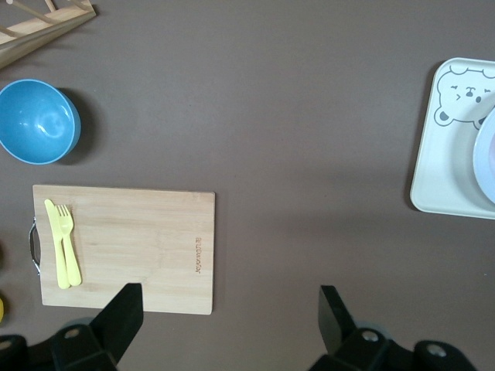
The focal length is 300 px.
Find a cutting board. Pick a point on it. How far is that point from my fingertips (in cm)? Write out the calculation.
Where the fingertips would meet: pixel (231, 302), depth ≈ 16.4 cm
Cutting board: pixel (148, 237), depth ≈ 55.3 cm
Forward = object depth - fingertip depth = 55.3 - 16.4 = 38.9 cm
Right of the fingertips ≈ -17.6 cm
Down from the fingertips ≈ 2.8 cm
Distance = √(forward² + right² + down²) = √(38.9² + (-17.6)² + 2.8²) = 42.8 cm
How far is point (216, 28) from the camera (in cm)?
50.5
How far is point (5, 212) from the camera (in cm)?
56.1
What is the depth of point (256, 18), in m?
0.502
